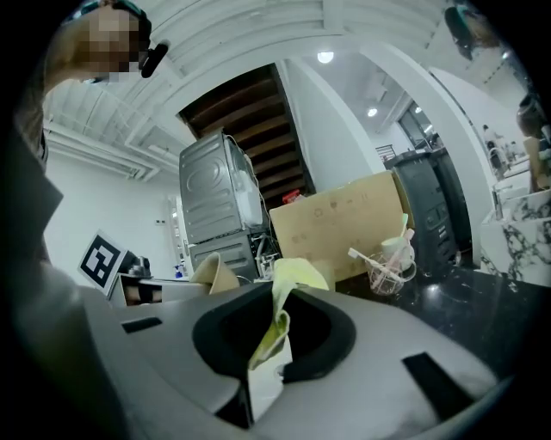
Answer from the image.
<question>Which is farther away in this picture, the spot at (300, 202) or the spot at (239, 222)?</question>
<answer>the spot at (239, 222)</answer>
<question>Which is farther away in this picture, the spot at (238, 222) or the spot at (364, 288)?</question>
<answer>the spot at (238, 222)</answer>
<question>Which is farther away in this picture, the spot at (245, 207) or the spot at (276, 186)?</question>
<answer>the spot at (276, 186)</answer>
